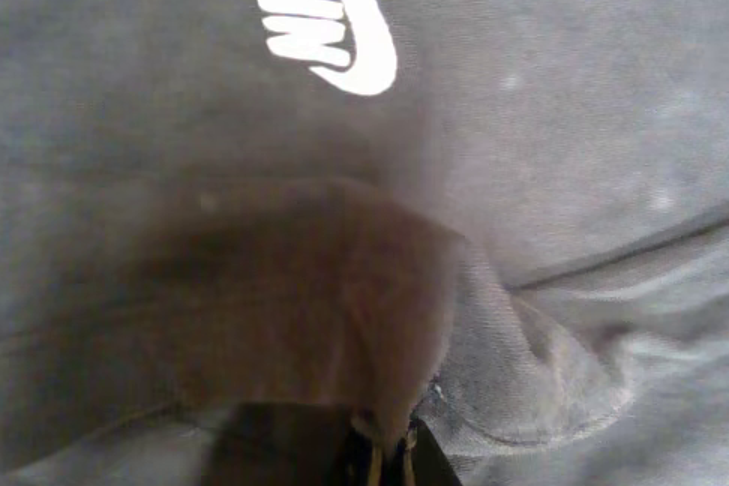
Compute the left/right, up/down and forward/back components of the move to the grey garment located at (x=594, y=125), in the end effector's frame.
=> 2.0 in to the right, 2.0 in up, 2.0 in forward
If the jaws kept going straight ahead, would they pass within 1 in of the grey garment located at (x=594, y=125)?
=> no
